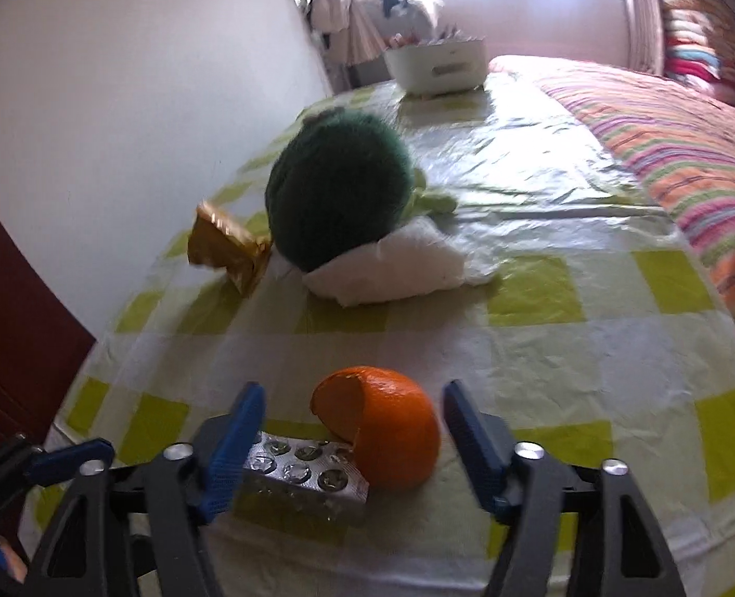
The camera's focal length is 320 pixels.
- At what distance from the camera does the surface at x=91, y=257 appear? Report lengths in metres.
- About 0.395 metres from the camera.
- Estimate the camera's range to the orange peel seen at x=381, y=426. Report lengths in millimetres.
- It's roughly 104 millimetres from the lens.
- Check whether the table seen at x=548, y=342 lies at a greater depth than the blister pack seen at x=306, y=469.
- Yes
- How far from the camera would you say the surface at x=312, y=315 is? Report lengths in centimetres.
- 19.9 centimetres, roughly.
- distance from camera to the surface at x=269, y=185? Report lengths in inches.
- Around 7.7 inches.
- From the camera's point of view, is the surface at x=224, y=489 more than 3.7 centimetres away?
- Yes
